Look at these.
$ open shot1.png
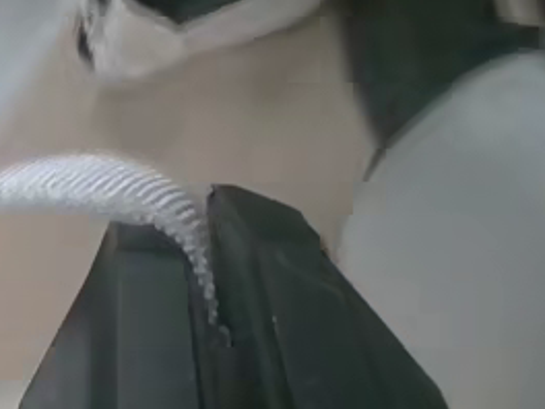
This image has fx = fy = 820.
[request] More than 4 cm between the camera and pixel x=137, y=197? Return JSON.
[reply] {"result": true}
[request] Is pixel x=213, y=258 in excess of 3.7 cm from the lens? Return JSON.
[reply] {"result": true}
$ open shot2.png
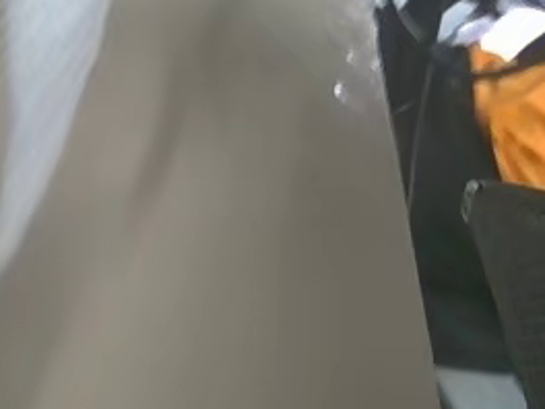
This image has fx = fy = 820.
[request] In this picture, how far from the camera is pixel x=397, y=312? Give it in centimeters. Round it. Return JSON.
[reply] {"result_cm": 24}
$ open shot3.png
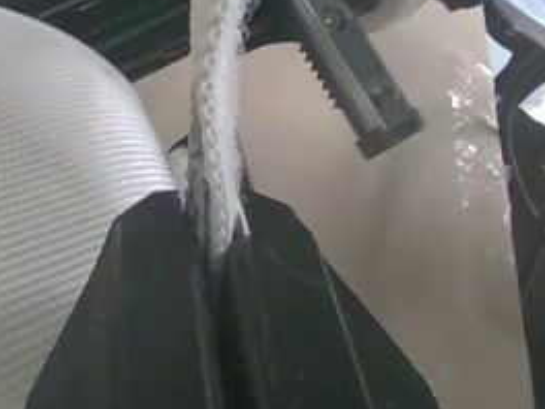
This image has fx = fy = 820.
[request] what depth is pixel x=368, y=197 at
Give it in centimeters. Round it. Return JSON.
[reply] {"result_cm": 31}
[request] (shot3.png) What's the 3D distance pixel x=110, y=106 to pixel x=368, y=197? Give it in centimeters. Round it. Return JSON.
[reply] {"result_cm": 19}
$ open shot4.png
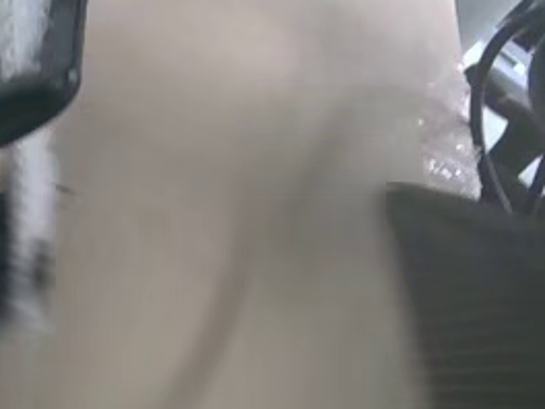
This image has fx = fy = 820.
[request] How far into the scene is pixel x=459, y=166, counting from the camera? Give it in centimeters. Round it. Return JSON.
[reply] {"result_cm": 35}
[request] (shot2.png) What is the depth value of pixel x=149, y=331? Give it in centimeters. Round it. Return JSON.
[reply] {"result_cm": 18}
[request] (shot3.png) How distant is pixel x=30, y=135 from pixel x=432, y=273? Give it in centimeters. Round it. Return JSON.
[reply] {"result_cm": 22}
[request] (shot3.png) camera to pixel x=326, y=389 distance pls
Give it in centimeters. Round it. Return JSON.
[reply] {"result_cm": 6}
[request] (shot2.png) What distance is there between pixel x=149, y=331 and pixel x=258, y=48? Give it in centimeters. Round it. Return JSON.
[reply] {"result_cm": 15}
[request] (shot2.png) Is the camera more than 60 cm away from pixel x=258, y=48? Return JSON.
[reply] {"result": false}
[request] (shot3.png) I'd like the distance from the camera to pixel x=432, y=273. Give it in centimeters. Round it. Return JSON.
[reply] {"result_cm": 31}
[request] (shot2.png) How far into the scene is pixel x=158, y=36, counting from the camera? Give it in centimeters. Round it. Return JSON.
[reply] {"result_cm": 26}
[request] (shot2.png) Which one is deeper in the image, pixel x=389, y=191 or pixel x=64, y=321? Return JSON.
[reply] {"result": "pixel x=389, y=191"}
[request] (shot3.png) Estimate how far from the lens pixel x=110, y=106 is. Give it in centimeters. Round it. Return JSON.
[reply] {"result_cm": 13}
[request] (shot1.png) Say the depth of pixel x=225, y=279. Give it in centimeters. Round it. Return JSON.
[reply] {"result_cm": 8}
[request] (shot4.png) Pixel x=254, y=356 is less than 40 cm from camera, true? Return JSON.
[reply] {"result": true}
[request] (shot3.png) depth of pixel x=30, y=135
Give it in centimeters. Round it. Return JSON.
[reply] {"result_cm": 12}
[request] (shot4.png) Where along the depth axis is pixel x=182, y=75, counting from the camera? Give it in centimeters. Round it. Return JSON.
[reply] {"result_cm": 26}
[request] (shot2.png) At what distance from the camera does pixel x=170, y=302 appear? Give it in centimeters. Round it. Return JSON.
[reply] {"result_cm": 18}
